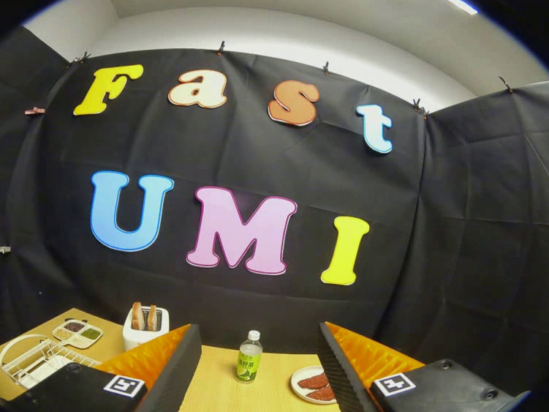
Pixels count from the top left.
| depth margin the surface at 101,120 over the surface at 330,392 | 25.7 centimetres. |
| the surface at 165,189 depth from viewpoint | 74.5 centimetres. |
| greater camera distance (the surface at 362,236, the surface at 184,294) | The surface at 362,236. |
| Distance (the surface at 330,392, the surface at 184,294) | 59.8 centimetres. |
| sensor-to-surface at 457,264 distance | 72.5 centimetres. |
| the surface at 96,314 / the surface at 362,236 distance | 111.8 centimetres. |
